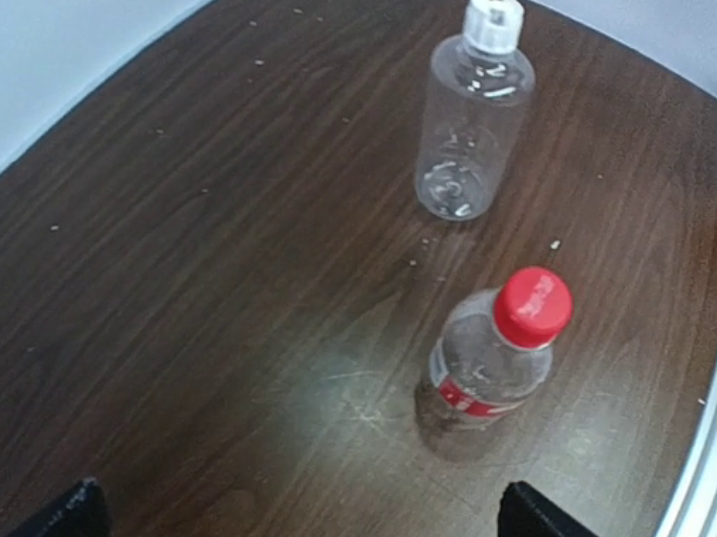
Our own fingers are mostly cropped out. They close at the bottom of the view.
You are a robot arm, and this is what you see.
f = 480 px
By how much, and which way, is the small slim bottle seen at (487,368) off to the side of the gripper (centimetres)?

8.5 cm to the right.

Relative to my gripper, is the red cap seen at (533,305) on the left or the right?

Right.

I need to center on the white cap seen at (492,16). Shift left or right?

Right.

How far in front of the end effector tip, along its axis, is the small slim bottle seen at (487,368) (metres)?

0.106 m.

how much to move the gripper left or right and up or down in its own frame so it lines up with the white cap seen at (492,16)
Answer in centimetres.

10.6 cm to the right; 12.2 cm up.

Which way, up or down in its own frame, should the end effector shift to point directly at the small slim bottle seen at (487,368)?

Down.

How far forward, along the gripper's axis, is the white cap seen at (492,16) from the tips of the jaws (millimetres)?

204 mm.

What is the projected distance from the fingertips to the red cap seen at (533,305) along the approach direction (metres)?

0.088 m.

